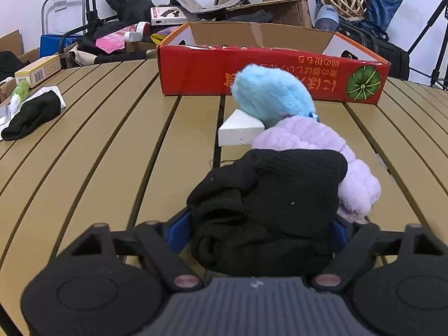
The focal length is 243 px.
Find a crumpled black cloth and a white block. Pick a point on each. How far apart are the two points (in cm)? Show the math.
Crumpled black cloth: at (270, 203), depth ≈ 12.2 cm
White block: at (239, 131), depth ≈ 22.6 cm
Offset in the image plane ≈ 5.1 cm
Depth offset = 22.6 − 12.2 = 10.4 cm
Total distance = √(offset in the image plane² + depth offset²) = √(5.1² + 10.4²) = 11.6 cm
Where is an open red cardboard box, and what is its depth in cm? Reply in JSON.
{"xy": [200, 69], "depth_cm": 29.3}
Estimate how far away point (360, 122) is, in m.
0.302
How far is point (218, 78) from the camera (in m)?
0.303
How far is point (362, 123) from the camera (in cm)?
29.8
